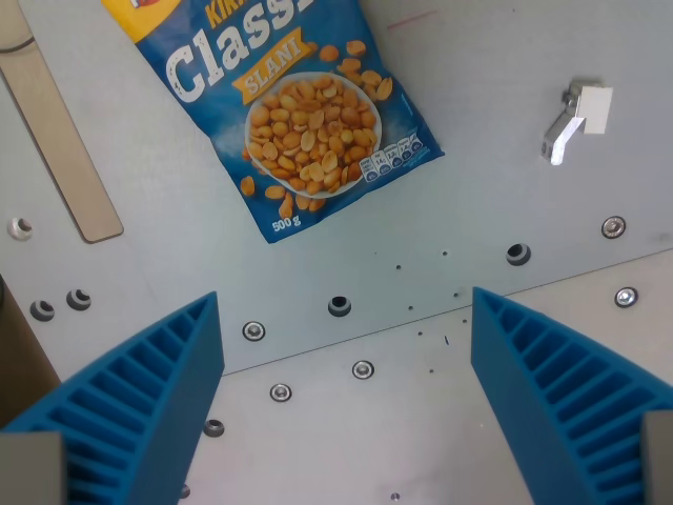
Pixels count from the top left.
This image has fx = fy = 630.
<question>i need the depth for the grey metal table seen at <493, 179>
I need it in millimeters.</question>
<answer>Approx. 466 mm.</answer>
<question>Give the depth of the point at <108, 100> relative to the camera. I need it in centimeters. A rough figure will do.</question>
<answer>Approx. 43 cm.</answer>
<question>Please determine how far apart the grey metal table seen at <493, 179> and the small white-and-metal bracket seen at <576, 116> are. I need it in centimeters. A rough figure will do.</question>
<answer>Approx. 7 cm.</answer>
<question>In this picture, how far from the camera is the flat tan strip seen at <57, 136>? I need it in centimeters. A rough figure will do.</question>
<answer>Approx. 44 cm.</answer>
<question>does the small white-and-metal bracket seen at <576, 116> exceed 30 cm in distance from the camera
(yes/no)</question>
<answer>Yes.</answer>
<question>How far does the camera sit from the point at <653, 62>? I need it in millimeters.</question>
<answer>Approx. 433 mm.</answer>
